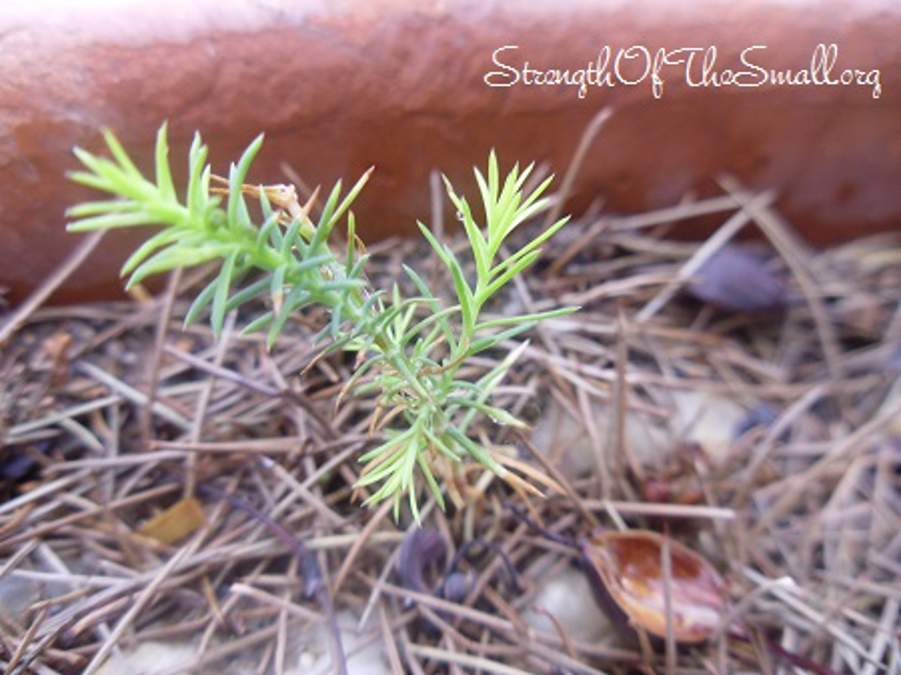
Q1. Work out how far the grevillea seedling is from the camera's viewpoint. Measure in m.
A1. roughly 0.132 m

